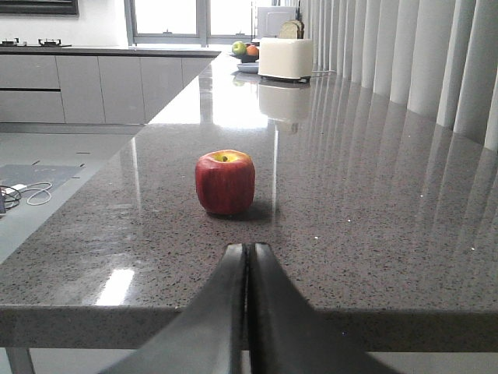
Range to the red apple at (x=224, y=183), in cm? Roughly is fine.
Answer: approximately 41 cm
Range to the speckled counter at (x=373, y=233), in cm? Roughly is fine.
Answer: approximately 40 cm
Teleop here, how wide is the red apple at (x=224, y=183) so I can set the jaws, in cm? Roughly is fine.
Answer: approximately 7 cm
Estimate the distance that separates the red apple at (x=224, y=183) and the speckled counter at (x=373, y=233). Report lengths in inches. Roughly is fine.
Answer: approximately 6 in
